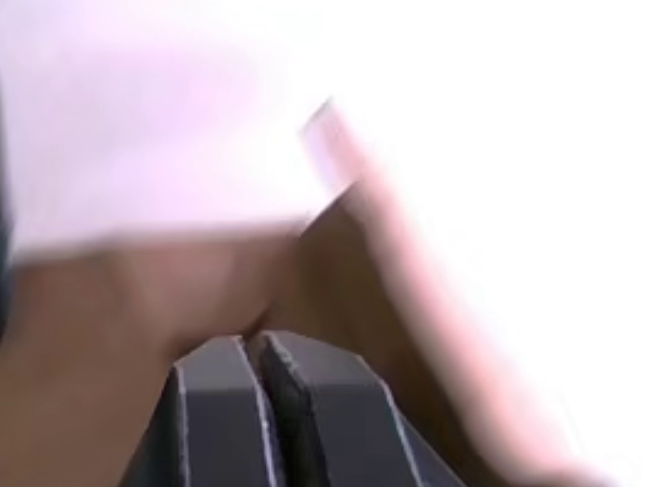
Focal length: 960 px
how far is it the surface at x=1, y=351 to the surface at x=121, y=280
Use mm. Answer in JSON.
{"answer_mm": 21}
how far is it the surface at x=123, y=287 to the surface at x=55, y=299
Use mm. Answer in JSON.
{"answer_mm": 11}
how far is it the surface at x=209, y=294 to the surface at x=351, y=422
Use mm. Answer in JSON.
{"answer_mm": 68}
